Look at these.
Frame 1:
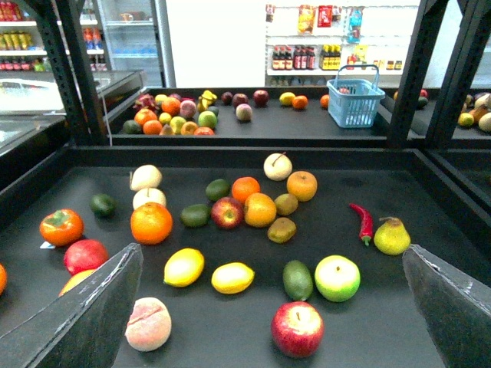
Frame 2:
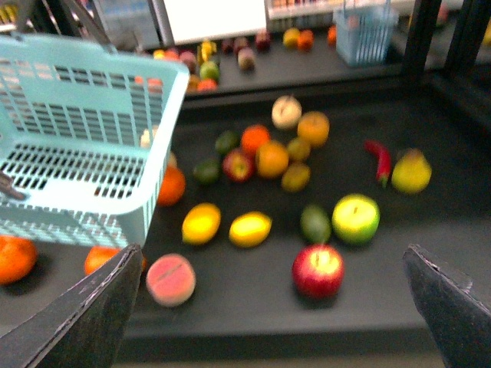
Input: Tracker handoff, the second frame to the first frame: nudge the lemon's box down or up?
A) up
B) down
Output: B
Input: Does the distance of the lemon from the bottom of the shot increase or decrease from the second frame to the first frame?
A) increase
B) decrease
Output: B
